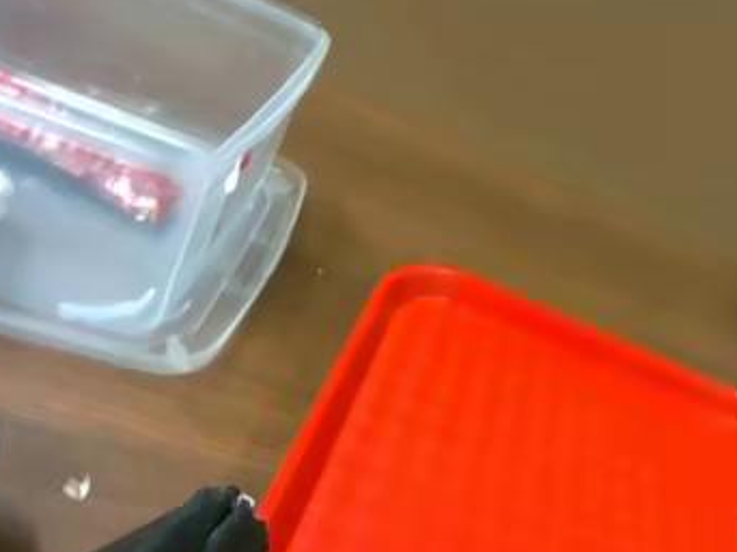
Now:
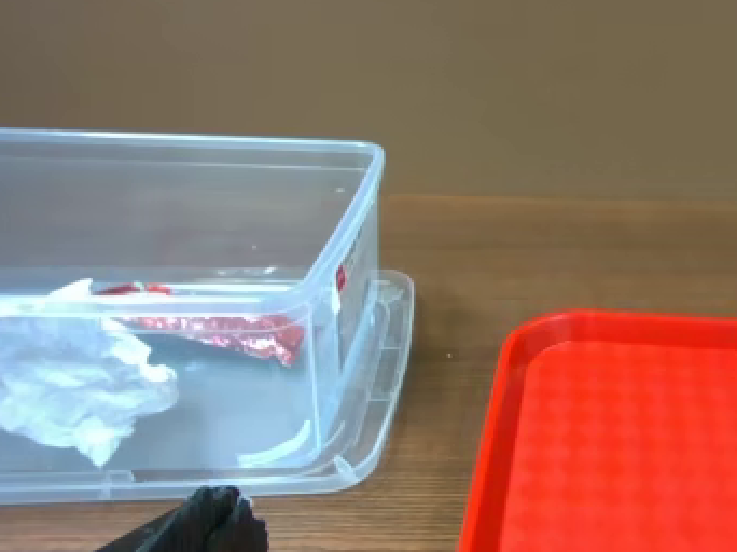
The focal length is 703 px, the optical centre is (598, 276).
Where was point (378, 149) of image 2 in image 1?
[324, 38]
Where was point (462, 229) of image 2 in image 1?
[368, 145]
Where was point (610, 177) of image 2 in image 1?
[530, 151]
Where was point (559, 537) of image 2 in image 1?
[380, 489]
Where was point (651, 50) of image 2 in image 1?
[615, 51]
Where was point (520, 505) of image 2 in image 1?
[350, 446]
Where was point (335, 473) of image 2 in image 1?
[165, 354]
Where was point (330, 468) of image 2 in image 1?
[161, 348]
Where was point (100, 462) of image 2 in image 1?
out of view
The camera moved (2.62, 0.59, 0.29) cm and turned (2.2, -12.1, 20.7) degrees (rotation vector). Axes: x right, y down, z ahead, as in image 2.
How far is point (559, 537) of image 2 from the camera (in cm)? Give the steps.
Match in image 1: (380, 489)
Lens distortion: small
Without the rotation = (380, 489) rotated by (-2.2, 12.1, -20.7) degrees = (621, 548)
Parallax in x = 621 - 559 = 62 px
Pixels from centre = 621 - 598 = 23 px
Depth = (focal length · move right - pixels from centre · move ahead) / parallax = (703 · 2.62 - 23 · 0.29) / 62 = (1841.86 - 6.67) / 62 = 1835.19 / 62 = 29.6 cm
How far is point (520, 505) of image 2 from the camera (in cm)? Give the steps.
Match in image 1: (350, 446)
Lens distortion: small
Without the rotation = (350, 446) rotated by (-2.2, 12.1, -20.7) degrees = (580, 516)
Parallax in x = 580 - 520 = 60 px
Pixels from centre = 580 - 598 = -18 px
Depth = (focal length · move right - pixels from centre · move ahead) / parallax = (703 · 2.62 - (-18) · 0.29) / 60 = (1841.86 - (-5.22)) / 60 = 1847.08 / 60 = 30.8 cm
